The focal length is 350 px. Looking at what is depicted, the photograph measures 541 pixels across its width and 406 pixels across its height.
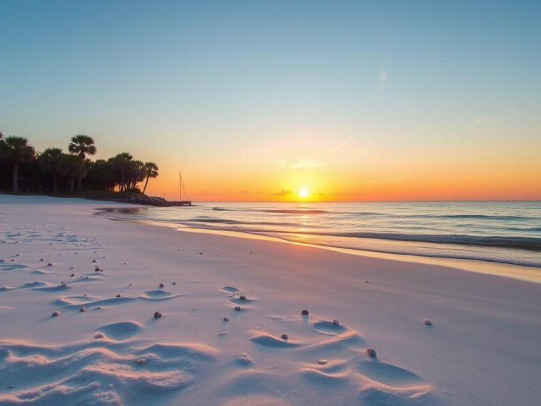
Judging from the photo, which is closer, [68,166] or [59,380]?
[59,380]

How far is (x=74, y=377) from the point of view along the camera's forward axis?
195cm

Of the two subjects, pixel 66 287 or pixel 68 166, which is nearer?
pixel 66 287

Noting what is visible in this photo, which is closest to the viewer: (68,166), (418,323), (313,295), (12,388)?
(12,388)

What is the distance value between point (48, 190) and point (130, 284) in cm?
8094

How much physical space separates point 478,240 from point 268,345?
13533 millimetres

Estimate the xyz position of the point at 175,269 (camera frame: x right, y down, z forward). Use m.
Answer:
(-1.54, 1.08, 5.58)

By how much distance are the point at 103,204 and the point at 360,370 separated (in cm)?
4985

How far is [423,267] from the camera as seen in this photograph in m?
7.20

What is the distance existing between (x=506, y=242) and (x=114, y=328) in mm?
14219

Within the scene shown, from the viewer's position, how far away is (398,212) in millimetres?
43149

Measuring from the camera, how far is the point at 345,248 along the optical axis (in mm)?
10505

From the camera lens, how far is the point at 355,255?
870 cm

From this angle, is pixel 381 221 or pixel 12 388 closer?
pixel 12 388

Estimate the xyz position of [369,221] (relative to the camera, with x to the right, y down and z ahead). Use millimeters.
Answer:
(7194, 1345, 26693)

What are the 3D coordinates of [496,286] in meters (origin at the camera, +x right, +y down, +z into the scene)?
(3.44, 1.28, 5.74)

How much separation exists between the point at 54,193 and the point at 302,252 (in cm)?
6411

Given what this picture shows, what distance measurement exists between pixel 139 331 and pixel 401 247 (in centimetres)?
999

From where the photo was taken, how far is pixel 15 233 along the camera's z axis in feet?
28.4

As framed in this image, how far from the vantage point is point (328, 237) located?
1428cm

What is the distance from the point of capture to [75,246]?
23.6ft

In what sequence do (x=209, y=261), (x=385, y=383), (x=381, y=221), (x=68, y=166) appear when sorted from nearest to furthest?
(x=385, y=383), (x=209, y=261), (x=381, y=221), (x=68, y=166)

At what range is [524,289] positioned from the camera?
562cm
